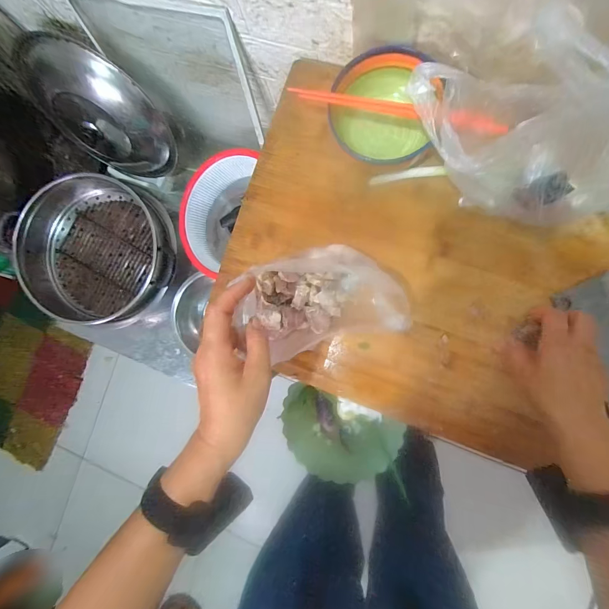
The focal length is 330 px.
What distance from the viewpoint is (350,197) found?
1.490 feet

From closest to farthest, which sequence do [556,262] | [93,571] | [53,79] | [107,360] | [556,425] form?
[93,571], [556,425], [556,262], [53,79], [107,360]

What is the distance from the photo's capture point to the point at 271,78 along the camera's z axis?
1.771ft

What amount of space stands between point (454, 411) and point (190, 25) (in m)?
0.661

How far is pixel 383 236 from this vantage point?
444mm

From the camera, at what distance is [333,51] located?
1.467 feet

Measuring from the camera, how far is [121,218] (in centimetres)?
79.4

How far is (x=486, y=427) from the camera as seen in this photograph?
0.391 m

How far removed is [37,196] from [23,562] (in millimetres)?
1329

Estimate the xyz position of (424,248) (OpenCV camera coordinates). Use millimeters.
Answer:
(154, -72, 424)

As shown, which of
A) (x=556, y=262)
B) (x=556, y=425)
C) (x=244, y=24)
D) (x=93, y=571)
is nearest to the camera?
(x=93, y=571)

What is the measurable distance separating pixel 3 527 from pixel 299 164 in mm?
1836

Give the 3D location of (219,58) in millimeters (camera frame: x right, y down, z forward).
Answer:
(-138, -400, 534)

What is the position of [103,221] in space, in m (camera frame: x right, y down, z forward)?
(-0.491, -0.202, 0.801)

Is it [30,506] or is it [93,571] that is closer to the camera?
[93,571]

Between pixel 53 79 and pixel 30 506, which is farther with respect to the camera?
pixel 30 506

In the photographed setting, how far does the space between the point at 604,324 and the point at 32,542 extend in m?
1.857

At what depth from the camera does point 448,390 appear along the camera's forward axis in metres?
0.414

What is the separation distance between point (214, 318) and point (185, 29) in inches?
19.69

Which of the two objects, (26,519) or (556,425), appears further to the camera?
(26,519)

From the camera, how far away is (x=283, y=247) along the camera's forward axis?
1.528 feet

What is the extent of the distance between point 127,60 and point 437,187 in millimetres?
603

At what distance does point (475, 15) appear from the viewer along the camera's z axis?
332 millimetres
